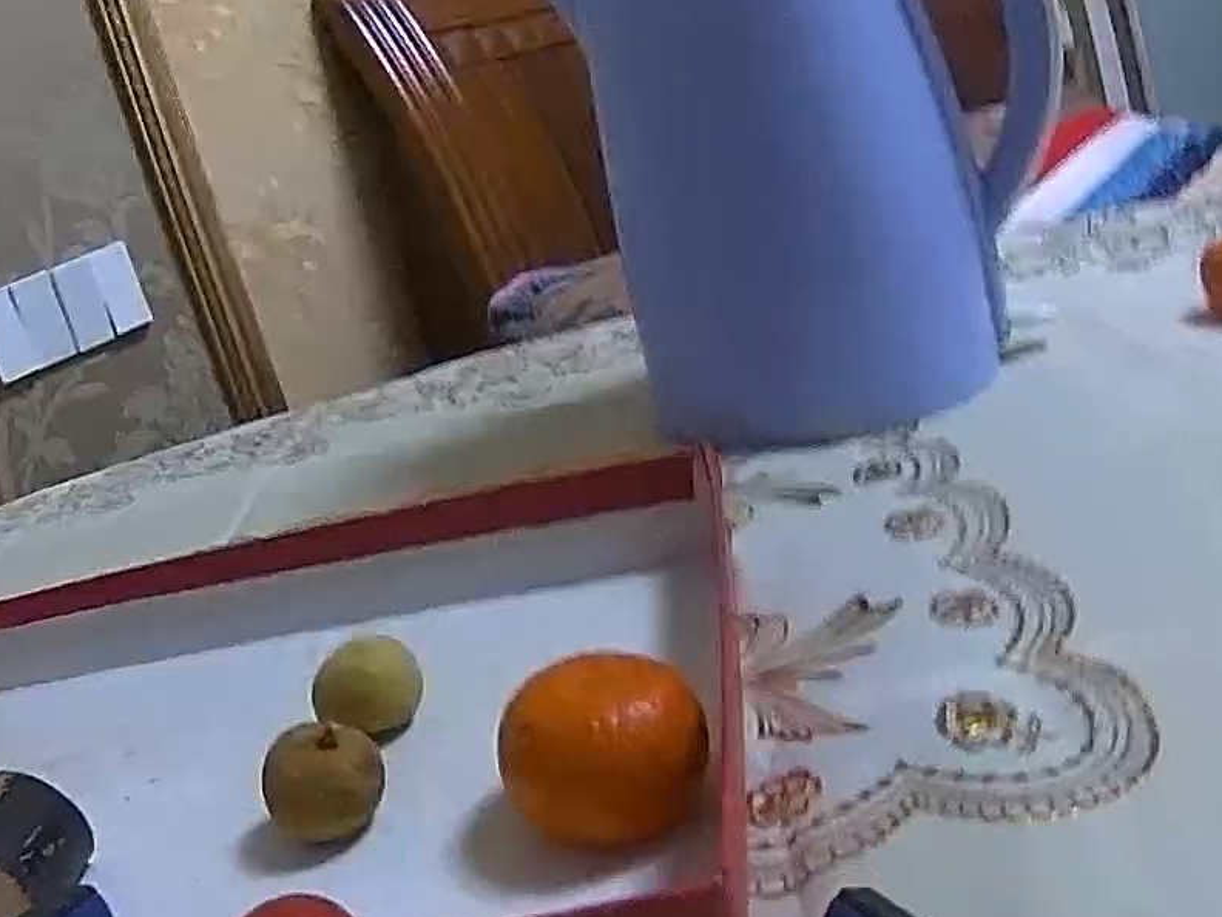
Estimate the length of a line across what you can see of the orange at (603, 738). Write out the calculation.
True span ≈ 4.0 cm
Endpoints: (603, 652), (603, 848)
Apparent span = 848 - 652 = 196 px
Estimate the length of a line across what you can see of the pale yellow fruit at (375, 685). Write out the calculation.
True span ≈ 2.7 cm
Endpoints: (321, 667), (420, 701)
Apparent span = √((420 - 321)² + (701 - 667)²) = 105 px
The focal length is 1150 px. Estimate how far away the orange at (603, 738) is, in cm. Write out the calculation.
Depth = focal length × true span / apparent span = 1150 × 4.0 / 196 = 23.5 cm
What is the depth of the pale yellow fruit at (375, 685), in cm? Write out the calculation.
Depth = focal length × true span / apparent span = 1150 × 2.7 / 105 = 29.6 cm
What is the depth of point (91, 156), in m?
1.055
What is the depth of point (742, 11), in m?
0.365
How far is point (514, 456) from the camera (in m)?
0.500
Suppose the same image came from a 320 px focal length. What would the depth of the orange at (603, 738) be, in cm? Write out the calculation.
Depth = focal length × true span / apparent span = 320 × 4.0 / 196 = 6.5 cm
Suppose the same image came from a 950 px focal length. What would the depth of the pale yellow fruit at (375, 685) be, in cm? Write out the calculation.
Depth = focal length × true span / apparent span = 950 × 2.7 / 105 = 24.4 cm
